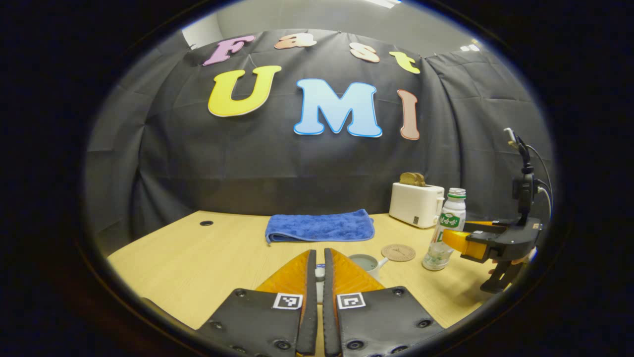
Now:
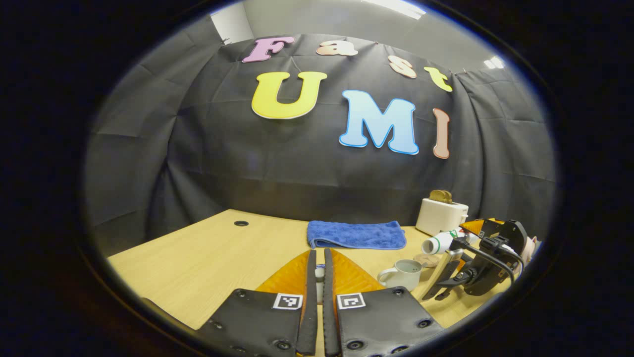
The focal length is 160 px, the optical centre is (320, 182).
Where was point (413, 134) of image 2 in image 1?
[375, 116]
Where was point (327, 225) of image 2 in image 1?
[287, 218]
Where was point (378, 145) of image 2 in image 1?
[336, 130]
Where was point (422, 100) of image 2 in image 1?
[385, 83]
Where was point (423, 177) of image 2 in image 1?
[391, 160]
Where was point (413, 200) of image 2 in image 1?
[383, 185]
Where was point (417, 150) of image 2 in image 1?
[380, 133]
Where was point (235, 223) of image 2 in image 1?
[200, 223]
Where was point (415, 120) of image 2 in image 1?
[377, 102]
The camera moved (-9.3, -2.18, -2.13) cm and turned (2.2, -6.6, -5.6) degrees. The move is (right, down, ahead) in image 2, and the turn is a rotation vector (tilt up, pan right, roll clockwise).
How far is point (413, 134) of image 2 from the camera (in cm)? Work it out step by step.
In image 1: (375, 116)
Lens distortion: too large to triangulate
Depth ≈ 65.0 cm
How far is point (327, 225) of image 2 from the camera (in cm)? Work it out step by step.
In image 1: (287, 218)
Lens distortion: too large to triangulate
Depth ≈ 58.8 cm
